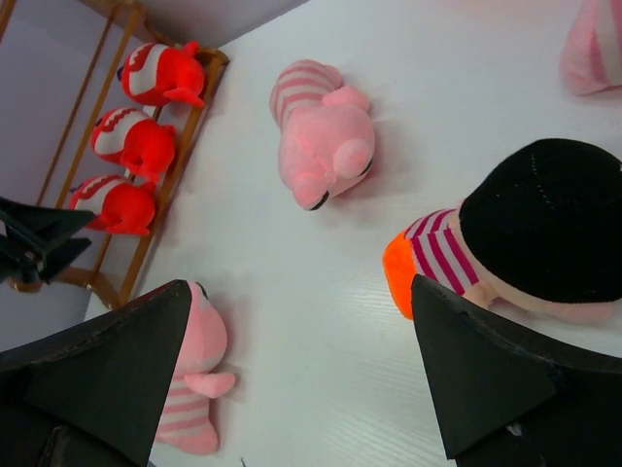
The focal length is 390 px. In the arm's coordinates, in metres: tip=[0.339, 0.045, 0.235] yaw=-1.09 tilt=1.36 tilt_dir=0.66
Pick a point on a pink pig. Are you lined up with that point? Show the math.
Pink pig: at (321, 116)
Spot straight below the gripper: (481, 346)
Error right in the image ≈ -0.083 m
Error up in the image ≈ 0.213 m
Image right, in the arm's axes = (cos(yaw), sin(yaw)) = (cos(-1.09), sin(-1.09)) = (0.462, -0.887)
Image up, in the arm's axes = (-sin(yaw), cos(yaw)) = (0.887, 0.462)
Move = error right * image right + error up * image up = -0.083 * (0.462, -0.887) + 0.213 * (0.887, 0.462) = (0.151, 0.172) m
Goal = tip + move = (0.339, 0.045) + (0.151, 0.172) = (0.490, 0.217) m
Distance to move = sqrt(0.151^2 + 0.172^2) = 0.229 m
Lined up (within 0.02 m)? 0.229 >= 0.02, so no
